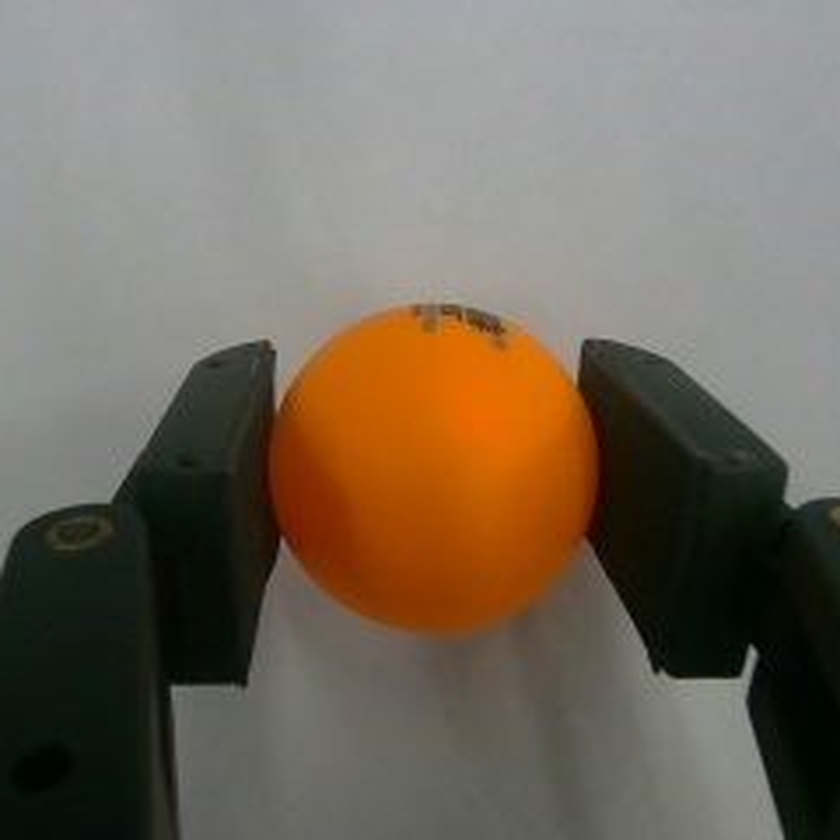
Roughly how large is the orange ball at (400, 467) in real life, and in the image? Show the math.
True span ≈ 4.0 cm
Opposite edges: (271, 467), (596, 467)
Span in the image = 596 - 271 = 325 px
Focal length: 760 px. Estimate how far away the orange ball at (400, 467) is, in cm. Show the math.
Depth = focal length * true span / span in the image = 760 * 4.0 / 325 = 9.4 cm
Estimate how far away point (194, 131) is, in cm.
12.9
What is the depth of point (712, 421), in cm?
8.1
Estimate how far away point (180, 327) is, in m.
0.123
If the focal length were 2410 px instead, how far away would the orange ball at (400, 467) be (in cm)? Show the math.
Depth = focal length * true span / span in the image = 2410 * 4.0 / 325 = 29.7 cm
